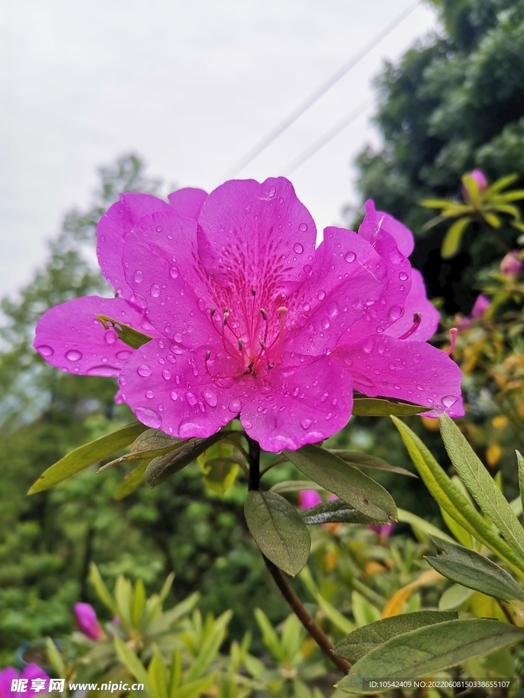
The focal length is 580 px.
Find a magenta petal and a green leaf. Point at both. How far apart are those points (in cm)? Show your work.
Magenta petal: pixel (169, 278), depth ≈ 14.5 cm
Green leaf: pixel (386, 632), depth ≈ 13.1 cm
Offset across the image ≈ 9.7 cm
Depth offset = 14.5 − 13.1 = 1.4 cm
Straight-line distance = √(offset across the image² + depth offset²) = √(9.7² + 1.4²) = 9.8 cm
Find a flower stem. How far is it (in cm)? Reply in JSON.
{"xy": [286, 583], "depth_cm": 15.0}
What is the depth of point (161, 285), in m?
0.14
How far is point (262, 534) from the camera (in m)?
0.14
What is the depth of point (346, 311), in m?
0.14
